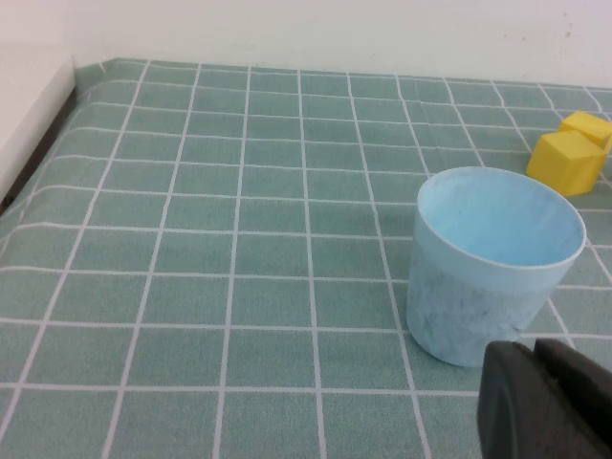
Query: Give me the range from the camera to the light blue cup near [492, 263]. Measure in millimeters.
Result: Around 252 millimeters.
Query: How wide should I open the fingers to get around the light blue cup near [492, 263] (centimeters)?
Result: roughly 7 centimeters
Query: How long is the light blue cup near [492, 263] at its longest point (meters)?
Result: Around 0.10 meters long.
